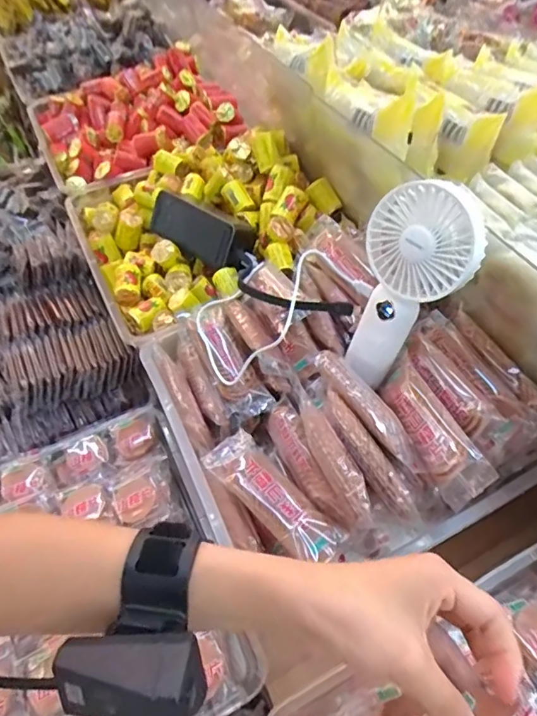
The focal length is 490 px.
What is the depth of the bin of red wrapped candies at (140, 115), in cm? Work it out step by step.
Edge pixels: (54, 167), (231, 95)
Real size ~ 29.6 cm
Size in the image = sqrt((231 - 54)**2 + (167 - 95)**2) = 191 px
Distance = focal length * real size / size in the image = 490 * 29.6 / 191 = 75.9 cm
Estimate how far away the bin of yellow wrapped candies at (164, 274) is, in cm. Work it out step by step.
Edge pixels: (104, 278), (327, 182)
Real size ~ 29.7 cm
Size in the image = sqrt((327 - 104)**2 + (278 - 182)**2) = 243 px
Distance = focal length * real size / size in the image = 490 * 29.7 / 243 = 59.9 cm
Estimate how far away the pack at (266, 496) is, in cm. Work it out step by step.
Edge pixels: (221, 442), (336, 559)
Real size ~ 13.4 cm
Size in the image = sqrt((336 - 221)**2 + (559 - 442)**2) = 164 px
Distance = focal length * real size / size in the image = 490 * 13.4 / 164 = 40.0 cm
